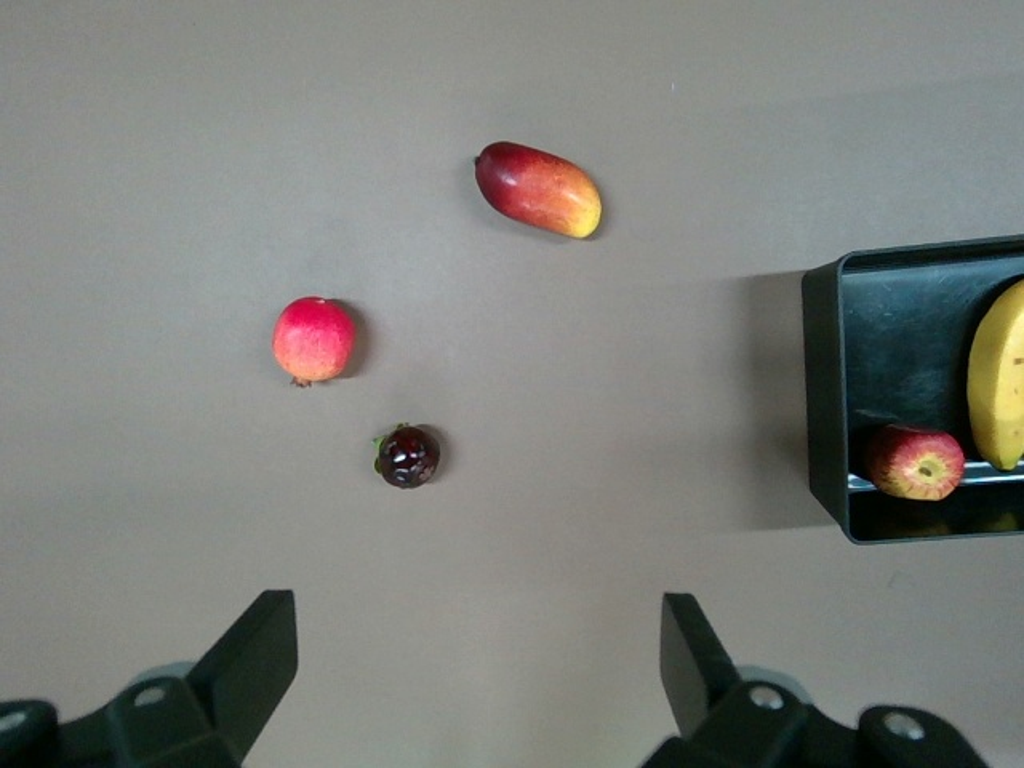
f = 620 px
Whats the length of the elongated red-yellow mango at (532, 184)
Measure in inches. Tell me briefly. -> I'd put the elongated red-yellow mango at (532, 184) at 4.6 in.
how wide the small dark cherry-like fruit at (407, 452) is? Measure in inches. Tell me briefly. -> I'd put it at 2.3 in.
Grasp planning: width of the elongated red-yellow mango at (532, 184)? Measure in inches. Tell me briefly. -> Close to 2.5 in.
